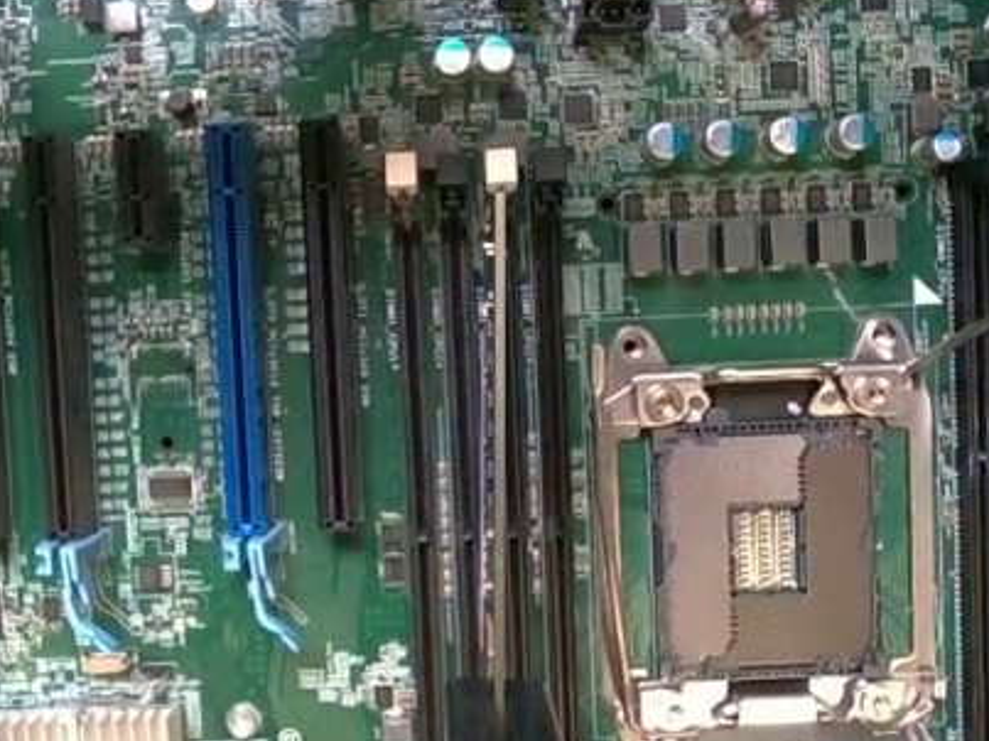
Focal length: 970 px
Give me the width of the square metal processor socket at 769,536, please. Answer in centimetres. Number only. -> 4.8
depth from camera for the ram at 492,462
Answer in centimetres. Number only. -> 21.8
